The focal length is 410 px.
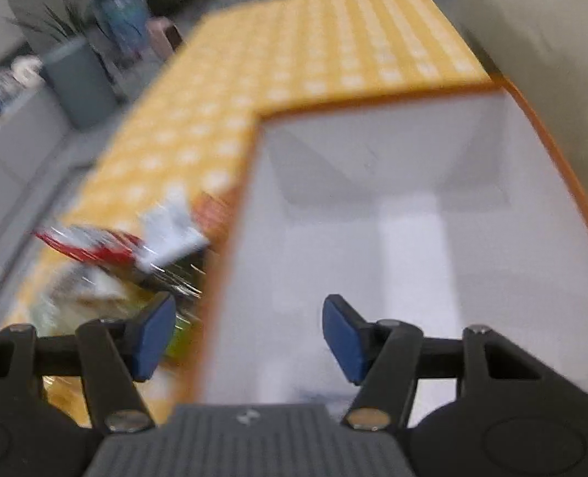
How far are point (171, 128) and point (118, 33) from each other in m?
2.27

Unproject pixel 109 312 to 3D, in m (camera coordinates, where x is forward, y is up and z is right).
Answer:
(0.337, -0.068, -0.162)

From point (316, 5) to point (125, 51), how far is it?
1.93 m

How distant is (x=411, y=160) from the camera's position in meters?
0.34

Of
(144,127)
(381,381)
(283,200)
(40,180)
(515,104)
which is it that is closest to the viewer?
(381,381)

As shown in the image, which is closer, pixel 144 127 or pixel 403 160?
pixel 403 160

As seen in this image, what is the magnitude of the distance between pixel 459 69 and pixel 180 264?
444 millimetres

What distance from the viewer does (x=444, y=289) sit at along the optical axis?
29.9 centimetres

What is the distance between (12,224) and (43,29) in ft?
3.93

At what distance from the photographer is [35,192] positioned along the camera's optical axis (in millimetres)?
1395

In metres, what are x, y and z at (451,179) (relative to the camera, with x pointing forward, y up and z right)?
(0.345, 0.050, 0.141)

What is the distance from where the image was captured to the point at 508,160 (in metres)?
0.30

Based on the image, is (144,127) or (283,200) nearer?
(283,200)

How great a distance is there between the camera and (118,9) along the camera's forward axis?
2172mm

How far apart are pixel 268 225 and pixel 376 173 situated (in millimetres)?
104

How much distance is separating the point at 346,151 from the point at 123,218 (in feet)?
0.91

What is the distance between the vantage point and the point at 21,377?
0.196 ft

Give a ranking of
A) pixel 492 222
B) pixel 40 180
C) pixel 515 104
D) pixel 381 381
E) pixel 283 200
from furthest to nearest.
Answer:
pixel 40 180, pixel 283 200, pixel 492 222, pixel 515 104, pixel 381 381

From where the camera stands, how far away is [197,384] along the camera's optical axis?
17.7 cm

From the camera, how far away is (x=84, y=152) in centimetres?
149.8

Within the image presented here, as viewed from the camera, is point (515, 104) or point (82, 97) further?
point (82, 97)

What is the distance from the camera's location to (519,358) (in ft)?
0.24

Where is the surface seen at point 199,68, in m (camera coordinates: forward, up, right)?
(0.715, 0.319, -0.174)
